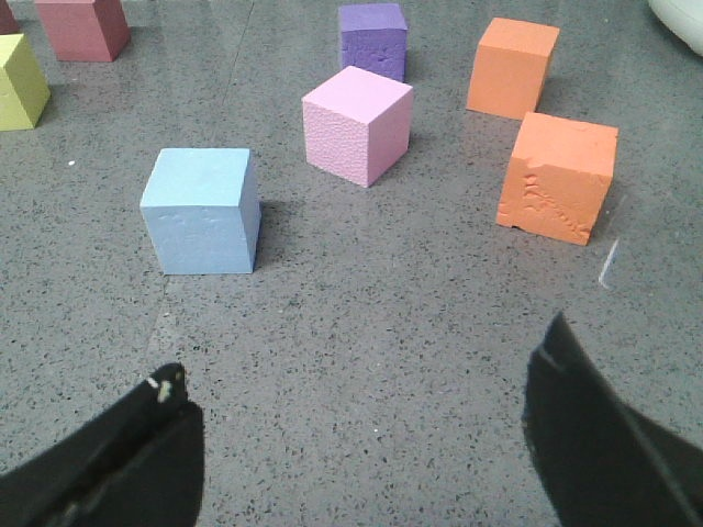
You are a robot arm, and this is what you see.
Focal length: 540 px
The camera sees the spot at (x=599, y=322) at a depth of 0.333 meters.
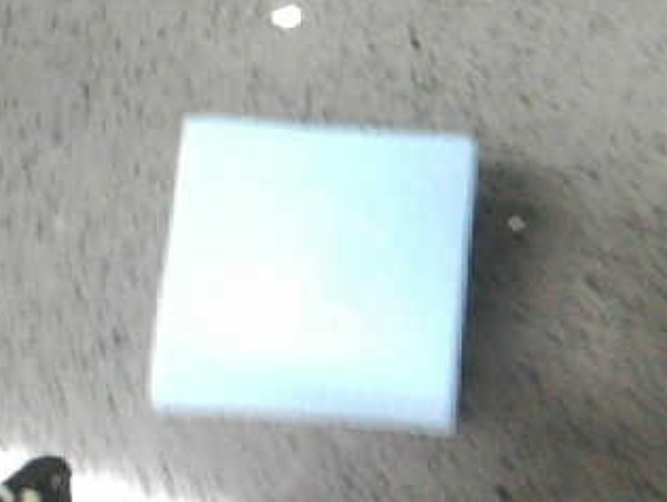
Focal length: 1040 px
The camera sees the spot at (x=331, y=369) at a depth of 0.198 meters.
